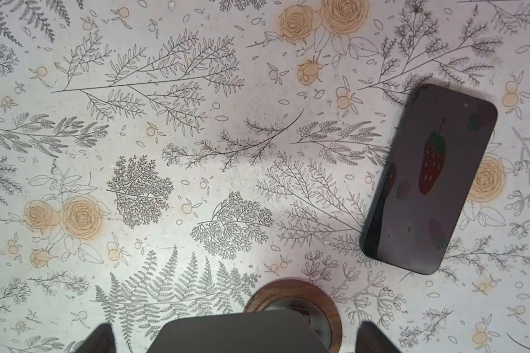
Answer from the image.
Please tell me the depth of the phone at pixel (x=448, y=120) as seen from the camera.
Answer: roughly 0.262 meters
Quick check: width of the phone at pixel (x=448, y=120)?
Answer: roughly 0.072 meters
